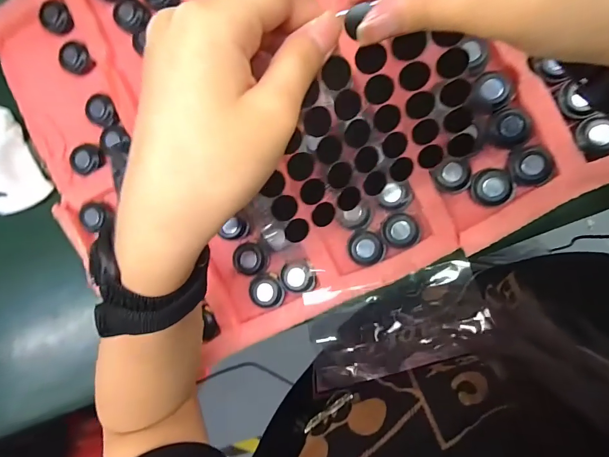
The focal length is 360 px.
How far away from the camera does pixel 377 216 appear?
295mm

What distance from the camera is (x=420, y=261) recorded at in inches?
11.02

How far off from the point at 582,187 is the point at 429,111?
0.555ft

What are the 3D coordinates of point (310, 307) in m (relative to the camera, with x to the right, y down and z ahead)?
(0.005, 0.064, 0.292)

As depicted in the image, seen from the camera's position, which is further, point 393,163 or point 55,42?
point 55,42

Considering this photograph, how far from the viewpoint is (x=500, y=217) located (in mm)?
272

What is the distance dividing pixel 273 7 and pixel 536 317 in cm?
17.8

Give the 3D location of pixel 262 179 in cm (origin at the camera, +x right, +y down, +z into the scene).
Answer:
(-1.5, -1.8, 13.3)

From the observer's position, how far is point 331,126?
0.166m

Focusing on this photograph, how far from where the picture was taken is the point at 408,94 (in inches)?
6.52

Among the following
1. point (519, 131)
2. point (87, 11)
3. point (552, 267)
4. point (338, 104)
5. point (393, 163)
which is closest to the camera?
point (338, 104)

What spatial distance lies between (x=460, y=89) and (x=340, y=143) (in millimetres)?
59

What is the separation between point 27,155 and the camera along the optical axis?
0.362m

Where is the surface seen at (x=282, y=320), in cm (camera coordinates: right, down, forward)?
(-1.8, 7.7, 30.1)

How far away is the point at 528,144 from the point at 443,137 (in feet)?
0.424

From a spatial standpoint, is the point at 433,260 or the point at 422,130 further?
the point at 433,260

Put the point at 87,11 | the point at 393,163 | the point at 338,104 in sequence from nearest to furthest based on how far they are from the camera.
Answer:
1. the point at 338,104
2. the point at 393,163
3. the point at 87,11

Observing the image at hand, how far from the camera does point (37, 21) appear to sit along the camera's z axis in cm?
33.6

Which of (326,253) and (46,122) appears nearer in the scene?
(326,253)

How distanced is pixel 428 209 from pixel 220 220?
19.7 cm

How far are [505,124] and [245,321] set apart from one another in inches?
10.13

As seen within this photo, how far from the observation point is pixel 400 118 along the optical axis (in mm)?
173

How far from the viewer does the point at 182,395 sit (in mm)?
250
